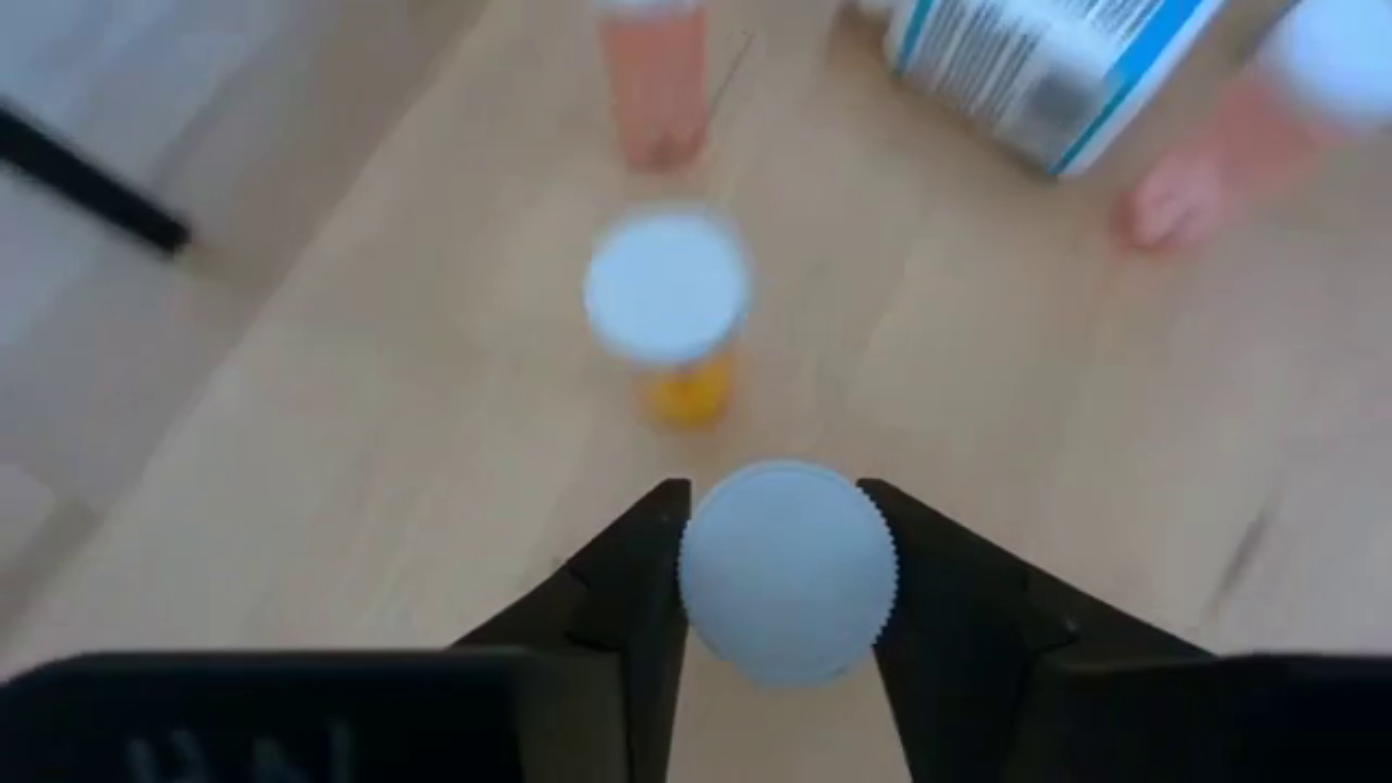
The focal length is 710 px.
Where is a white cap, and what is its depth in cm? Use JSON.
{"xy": [668, 270], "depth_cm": 11.2}
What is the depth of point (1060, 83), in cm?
15.8
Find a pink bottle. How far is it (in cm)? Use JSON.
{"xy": [1308, 98], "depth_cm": 12.3}
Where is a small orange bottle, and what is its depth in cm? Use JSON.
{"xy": [668, 131], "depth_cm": 17.3}
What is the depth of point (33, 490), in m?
0.166
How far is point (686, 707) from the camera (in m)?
0.154
